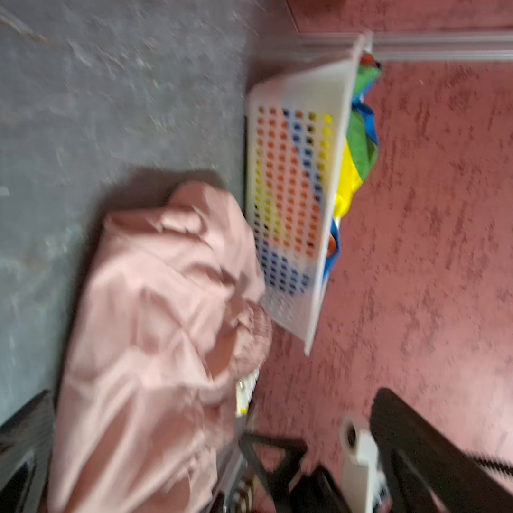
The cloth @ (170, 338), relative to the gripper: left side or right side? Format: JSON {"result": "left"}
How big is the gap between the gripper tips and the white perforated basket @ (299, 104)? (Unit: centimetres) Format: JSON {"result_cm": 27.5}
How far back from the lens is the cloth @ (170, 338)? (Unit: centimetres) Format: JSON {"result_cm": 21.1}
